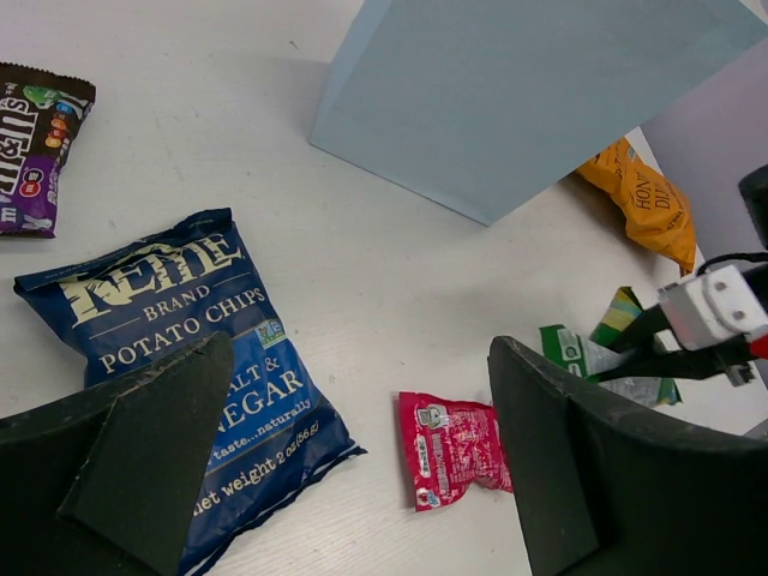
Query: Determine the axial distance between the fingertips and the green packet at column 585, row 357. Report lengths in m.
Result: 0.127 m
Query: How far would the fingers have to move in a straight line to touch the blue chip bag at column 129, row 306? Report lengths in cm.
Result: 18.6 cm
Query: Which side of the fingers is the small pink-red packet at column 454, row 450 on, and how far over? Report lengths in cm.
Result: Right: 6.8 cm
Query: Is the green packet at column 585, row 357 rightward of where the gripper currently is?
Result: Yes
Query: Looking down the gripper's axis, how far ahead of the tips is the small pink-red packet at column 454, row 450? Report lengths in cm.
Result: 5.8 cm
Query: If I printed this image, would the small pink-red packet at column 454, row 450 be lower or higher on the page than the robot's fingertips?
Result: Lower
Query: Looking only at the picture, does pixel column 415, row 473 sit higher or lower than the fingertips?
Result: Lower
